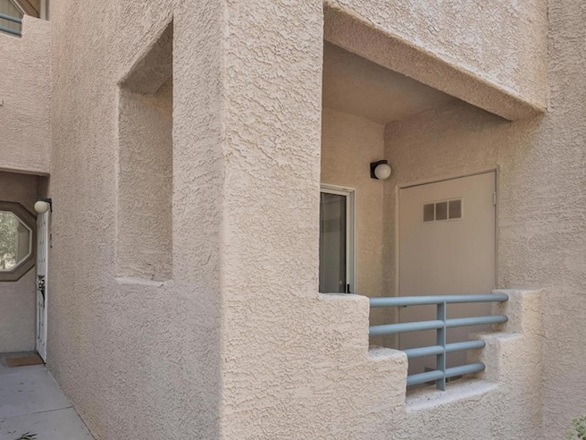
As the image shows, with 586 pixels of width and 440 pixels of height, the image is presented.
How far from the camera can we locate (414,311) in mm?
5470

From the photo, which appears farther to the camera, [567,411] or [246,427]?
[567,411]

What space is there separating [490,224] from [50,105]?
22.4ft

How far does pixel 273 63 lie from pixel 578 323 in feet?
12.3

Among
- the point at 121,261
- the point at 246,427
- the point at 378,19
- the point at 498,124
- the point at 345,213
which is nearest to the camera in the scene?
the point at 246,427

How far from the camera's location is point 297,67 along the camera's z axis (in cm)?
253

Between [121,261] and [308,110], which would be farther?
[121,261]

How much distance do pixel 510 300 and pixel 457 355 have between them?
3.93 ft

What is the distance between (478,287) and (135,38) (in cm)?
449

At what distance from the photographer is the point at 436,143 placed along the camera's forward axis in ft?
17.4

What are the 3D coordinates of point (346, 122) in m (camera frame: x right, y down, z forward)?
(0.70, -1.33, 5.64)

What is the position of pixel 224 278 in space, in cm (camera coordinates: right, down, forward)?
(-38, 33, 214)

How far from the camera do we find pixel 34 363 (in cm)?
640

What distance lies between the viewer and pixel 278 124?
95.4 inches

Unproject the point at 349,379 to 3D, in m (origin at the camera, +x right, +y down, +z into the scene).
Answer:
(0.37, 1.08, 2.67)

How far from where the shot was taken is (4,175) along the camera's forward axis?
7304mm

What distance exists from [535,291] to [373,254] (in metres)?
2.07

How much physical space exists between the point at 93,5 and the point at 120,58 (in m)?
1.50

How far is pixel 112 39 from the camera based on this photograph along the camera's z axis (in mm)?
3900

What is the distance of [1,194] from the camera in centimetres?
726

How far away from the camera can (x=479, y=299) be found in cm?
399

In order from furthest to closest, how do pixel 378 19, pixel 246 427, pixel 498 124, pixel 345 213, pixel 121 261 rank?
pixel 345 213
pixel 498 124
pixel 121 261
pixel 378 19
pixel 246 427

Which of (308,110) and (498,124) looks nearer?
(308,110)
